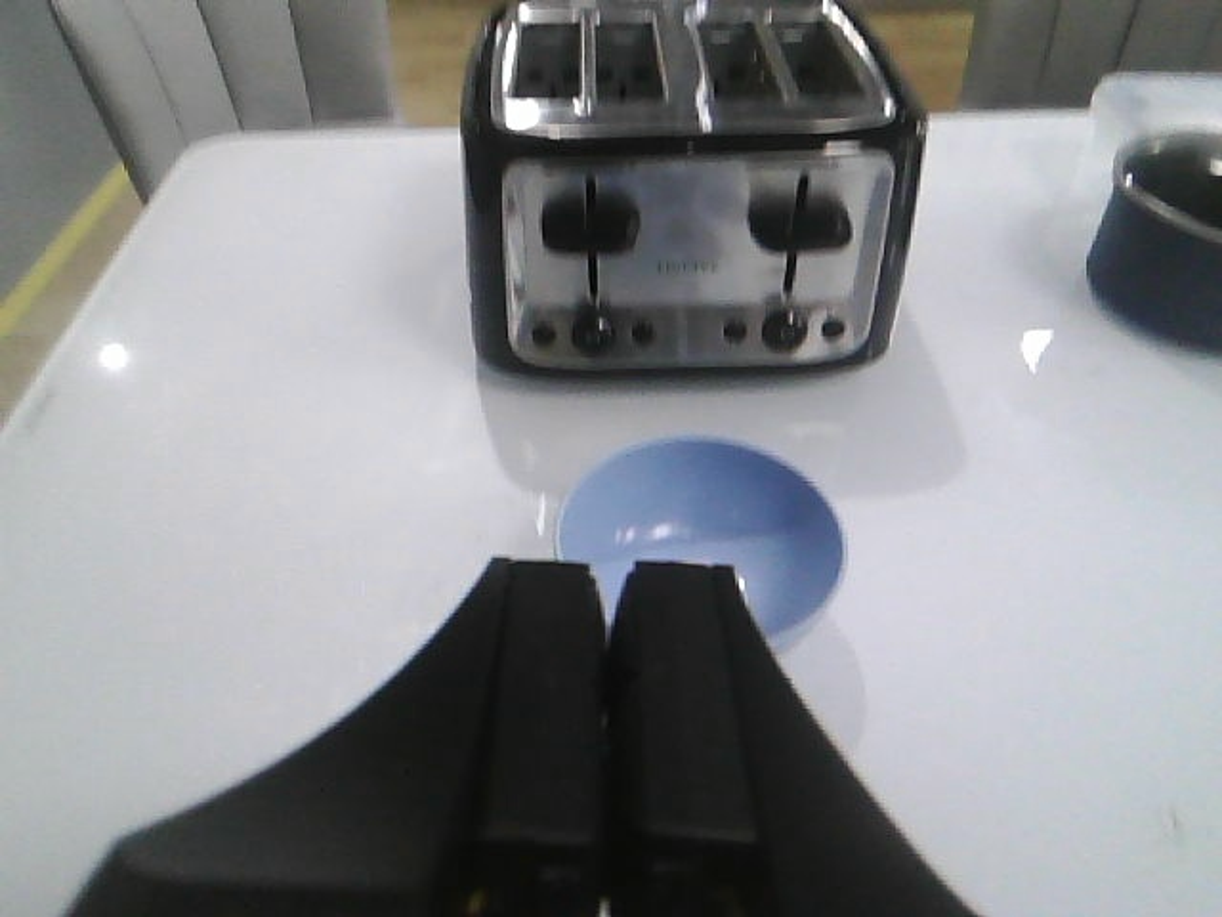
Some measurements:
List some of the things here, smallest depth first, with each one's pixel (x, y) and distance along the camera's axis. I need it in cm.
- blue bowl: [684, 499]; 49.0 cm
- black and silver toaster: [652, 184]; 50.1 cm
- dark blue bowl: [1156, 256]; 60.8 cm

